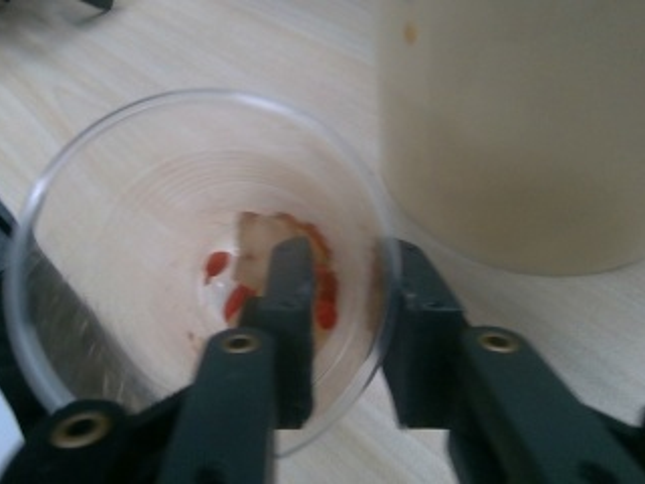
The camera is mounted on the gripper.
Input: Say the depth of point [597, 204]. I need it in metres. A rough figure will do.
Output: 0.13
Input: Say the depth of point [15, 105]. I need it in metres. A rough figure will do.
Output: 0.27
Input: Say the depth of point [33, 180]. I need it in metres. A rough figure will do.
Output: 0.23
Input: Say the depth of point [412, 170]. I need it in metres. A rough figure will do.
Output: 0.16
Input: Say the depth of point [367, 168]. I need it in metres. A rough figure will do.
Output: 0.21
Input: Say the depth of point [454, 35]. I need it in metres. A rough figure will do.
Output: 0.10
